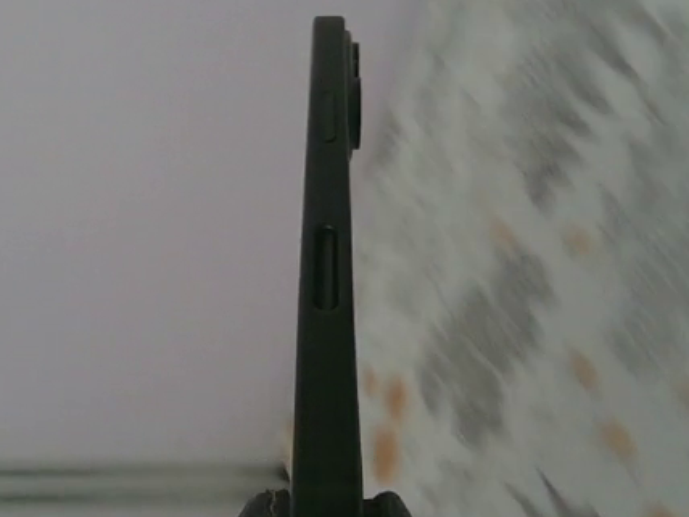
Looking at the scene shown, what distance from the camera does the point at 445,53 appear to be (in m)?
0.469

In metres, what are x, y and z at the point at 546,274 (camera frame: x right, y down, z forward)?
(0.102, 0.008, 0.358)

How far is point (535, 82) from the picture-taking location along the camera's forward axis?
38.6cm

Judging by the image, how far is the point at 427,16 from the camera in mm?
499

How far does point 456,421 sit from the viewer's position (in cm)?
40.9

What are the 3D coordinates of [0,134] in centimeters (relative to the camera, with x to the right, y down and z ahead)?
(-22.5, -8.1, 44.6)

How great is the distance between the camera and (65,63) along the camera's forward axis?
44.0cm

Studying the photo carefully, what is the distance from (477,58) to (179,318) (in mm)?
302

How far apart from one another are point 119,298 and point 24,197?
0.351 feet

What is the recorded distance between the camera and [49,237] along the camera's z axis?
0.490 m

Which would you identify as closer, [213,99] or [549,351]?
[549,351]

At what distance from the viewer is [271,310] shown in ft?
1.930

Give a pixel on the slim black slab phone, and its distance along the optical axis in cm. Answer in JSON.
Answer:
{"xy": [330, 298], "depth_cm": 10.2}

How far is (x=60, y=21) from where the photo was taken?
0.428 metres

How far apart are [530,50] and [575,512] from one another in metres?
0.243

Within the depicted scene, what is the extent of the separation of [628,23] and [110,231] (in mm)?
361

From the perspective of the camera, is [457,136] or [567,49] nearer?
[567,49]

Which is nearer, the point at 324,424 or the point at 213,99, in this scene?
the point at 324,424
